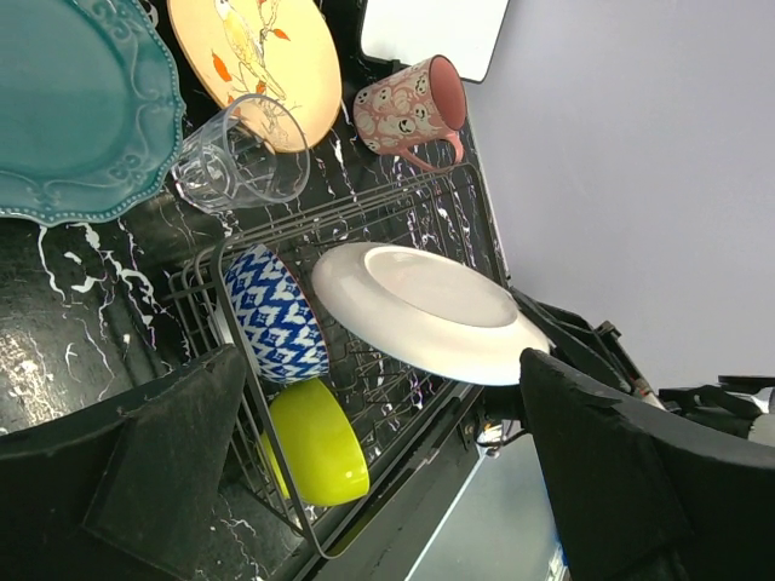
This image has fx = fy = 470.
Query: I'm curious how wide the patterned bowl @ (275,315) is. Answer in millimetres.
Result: 48 millimetres
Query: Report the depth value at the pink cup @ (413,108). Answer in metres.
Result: 0.53 metres
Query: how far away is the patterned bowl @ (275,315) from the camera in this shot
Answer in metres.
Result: 0.32 metres
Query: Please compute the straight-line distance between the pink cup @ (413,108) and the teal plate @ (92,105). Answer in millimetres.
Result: 319 millimetres
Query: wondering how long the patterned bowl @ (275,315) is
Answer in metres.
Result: 0.10 metres
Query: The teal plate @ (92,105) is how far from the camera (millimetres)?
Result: 347 millimetres
